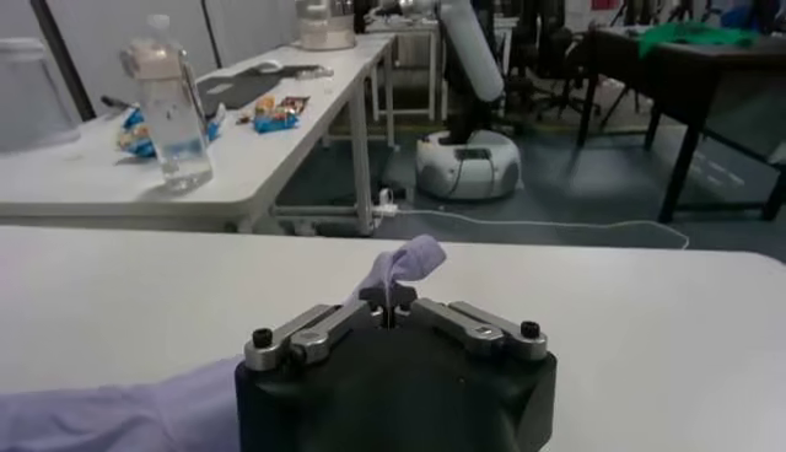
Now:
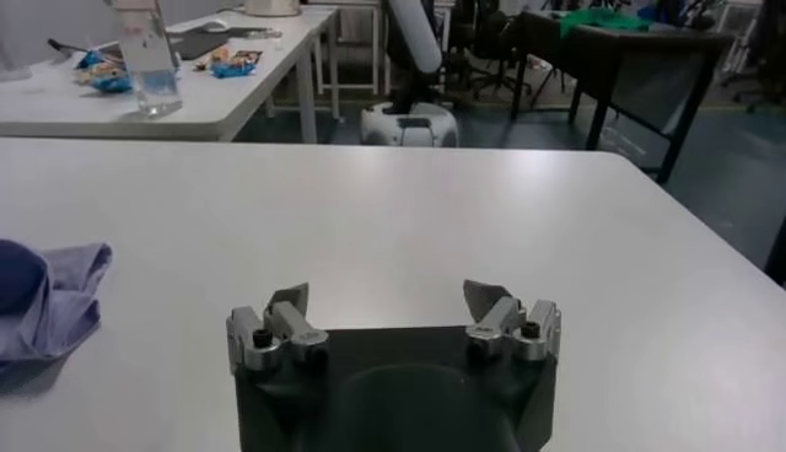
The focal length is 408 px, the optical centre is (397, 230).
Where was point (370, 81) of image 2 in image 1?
[426, 106]
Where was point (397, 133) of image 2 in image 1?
[454, 165]
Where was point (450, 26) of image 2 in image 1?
[511, 46]
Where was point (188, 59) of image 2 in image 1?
[234, 108]
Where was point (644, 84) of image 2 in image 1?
[743, 105]
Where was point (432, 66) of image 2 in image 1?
[493, 95]
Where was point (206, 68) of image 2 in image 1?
[250, 120]
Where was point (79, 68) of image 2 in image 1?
[124, 127]
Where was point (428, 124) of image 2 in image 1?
[487, 155]
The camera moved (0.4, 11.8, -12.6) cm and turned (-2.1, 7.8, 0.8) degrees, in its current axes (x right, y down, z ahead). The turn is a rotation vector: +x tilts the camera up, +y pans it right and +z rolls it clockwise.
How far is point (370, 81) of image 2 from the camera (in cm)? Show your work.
In image 1: (426, 106)
Lens distortion: small
Without the rotation = (426, 106) rotated by (2.1, -7.8, -0.8) degrees = (369, 89)
Disparity in y = 89 − 81 = 8 px, too small to triangulate
Depth ≈ 387.7 cm
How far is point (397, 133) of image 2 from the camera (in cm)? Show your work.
In image 1: (454, 165)
Lens distortion: small
Without the rotation = (454, 165) rotated by (2.1, -7.8, -0.8) degrees = (397, 150)
Disparity in y = 150 − 133 = 17 px
Pixels from centre = 150 − 230 = -80 px
Depth = (focal length × move down − pixels from centre × move ahead) ÷ disparity = (408 × 11.8 − (-80) × (-12.6)) ÷ 17 = (4814.4 − 1008) ÷ 17 = 3806.4 ÷ 17 = 223.9 cm
